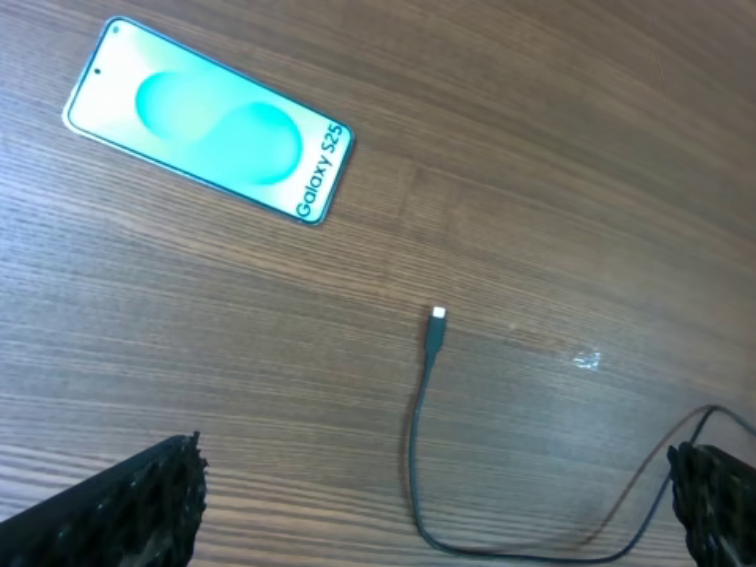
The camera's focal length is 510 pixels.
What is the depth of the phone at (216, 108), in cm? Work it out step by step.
Actual span ≈ 6.9 cm
Opposite edges: (189, 175), (232, 70)
Span in pixels = √((232 - 189)² + (175 - 70)²) = 113 px
Distance from the camera = focal length × actual span / span in pixels = 510 × 6.9 / 113 = 31.1 cm
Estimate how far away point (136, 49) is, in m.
0.291
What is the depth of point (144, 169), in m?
0.294
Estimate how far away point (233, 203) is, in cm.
31.2
